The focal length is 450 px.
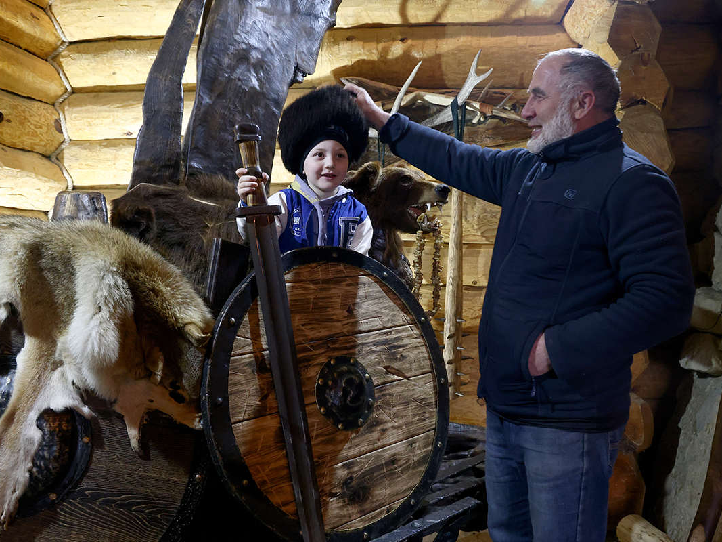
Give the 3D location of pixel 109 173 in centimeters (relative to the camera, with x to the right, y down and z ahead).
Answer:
(-210, -82, 373)

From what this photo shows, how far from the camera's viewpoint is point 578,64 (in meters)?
1.17

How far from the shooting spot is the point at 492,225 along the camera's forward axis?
11.3 ft

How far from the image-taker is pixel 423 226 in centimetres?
242

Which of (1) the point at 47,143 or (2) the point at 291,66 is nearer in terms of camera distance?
(2) the point at 291,66

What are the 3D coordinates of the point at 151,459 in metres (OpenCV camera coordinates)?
(-0.51, 0.46, 1.09)

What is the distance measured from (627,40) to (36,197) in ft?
14.3

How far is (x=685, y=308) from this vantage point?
1.04 metres

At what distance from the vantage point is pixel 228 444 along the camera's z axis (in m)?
1.04

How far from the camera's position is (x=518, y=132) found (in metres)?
3.28

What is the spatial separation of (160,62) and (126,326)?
148 centimetres

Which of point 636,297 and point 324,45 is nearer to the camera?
point 636,297

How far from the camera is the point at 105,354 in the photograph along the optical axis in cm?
101

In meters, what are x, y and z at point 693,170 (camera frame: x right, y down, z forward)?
(2.32, -0.70, 3.09)

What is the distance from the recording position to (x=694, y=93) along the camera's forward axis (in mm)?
3091

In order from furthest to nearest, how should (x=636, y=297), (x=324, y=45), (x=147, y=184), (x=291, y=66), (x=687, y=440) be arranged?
(x=324, y=45) → (x=687, y=440) → (x=291, y=66) → (x=147, y=184) → (x=636, y=297)

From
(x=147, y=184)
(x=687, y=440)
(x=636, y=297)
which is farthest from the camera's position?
(x=687, y=440)

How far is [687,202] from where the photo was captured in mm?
3103

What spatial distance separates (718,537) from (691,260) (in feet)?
5.61

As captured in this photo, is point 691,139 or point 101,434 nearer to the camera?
point 101,434

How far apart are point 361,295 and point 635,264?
28.8 inches

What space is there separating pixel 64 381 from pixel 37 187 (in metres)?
3.15

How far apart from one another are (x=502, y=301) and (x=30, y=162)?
3.80m
